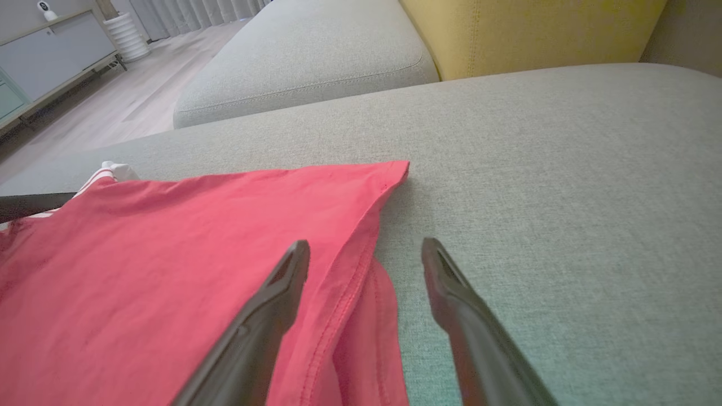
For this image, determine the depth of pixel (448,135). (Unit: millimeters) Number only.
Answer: 250
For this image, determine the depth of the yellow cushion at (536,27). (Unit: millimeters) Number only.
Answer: 389
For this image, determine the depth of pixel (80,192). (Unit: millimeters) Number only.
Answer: 263
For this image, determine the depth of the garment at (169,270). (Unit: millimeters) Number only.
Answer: 192
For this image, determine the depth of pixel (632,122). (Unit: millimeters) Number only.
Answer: 229
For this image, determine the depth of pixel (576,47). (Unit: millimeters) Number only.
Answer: 403
